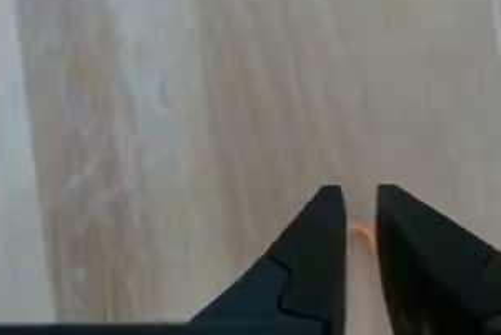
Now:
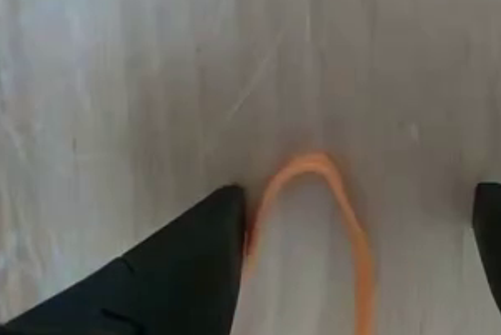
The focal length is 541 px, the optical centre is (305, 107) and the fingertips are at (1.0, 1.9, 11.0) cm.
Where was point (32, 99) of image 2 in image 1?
[154, 217]
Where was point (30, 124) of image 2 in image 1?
[153, 239]
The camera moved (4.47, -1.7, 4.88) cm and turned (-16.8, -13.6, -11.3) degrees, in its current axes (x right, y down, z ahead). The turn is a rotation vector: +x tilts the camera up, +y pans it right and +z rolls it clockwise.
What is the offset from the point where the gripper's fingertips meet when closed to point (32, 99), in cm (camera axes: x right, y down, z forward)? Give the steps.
Match in image 1: (154, 217)
Lens distortion: small
Without the rotation = (154, 217) rotated by (16.8, 13.6, 11.3) degrees = (285, 38)
Disparity in x = 285 − 32 = 253 px
Pixels from centre = 285 − 305 = -20 px
Depth = (focal length × move right − pixels from centre × move ahead) / disparity = (541 × 4.47 − (-20) × 4.88) / 253 = (2418.27 − (-97.6)) / 253 = 2515.87 / 253 = 9.9 cm
Right of the camera = (x − centre x) × depth / focal length = (32 − 305) × 9.9 / 541 = -5.0 cm
Down from the camera = (y − centre y) × depth / focal length = (99 − 107) × 9.9 / 541 = -0.1 cm
From the fingertips = (right, down, depth) − fingertips = (-5.0, -0.1, 9.9) − (1.0, 1.9, 11.0) = (-6.0, -2.0, -1.1) cm
Between the fingers? no
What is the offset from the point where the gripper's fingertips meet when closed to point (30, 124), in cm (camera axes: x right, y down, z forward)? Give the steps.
Match in image 1: (153, 239)
Lens distortion: small
Without the rotation = (153, 239) rotated by (16.8, 13.6, 11.3) degrees = (281, 58)
Disparity in x = 281 − 30 = 251 px
Pixels from centre = 281 − 305 = -24 px
Depth = (focal length × move right − pixels from centre × move ahead) / disparity = (541 × 4.47 − (-24) × 4.88) / 251 = (2418.27 − (-117.12)) / 251 = 2535.39 / 251 = 10.1 cm
Right of the camera = (x − centre x) × depth / focal length = (30 − 305) × 10.1 / 541 = -5.1 cm
Down from the camera = (y − centre y) × depth / focal length = (124 − 107) × 10.1 / 541 = 0.3 cm
From the fingertips = (right, down, depth) − fingertips = (-5.1, 0.3, 10.1) − (1.0, 1.9, 11.0) = (-6.1, -1.6, -0.9) cm
Between the fingers? no
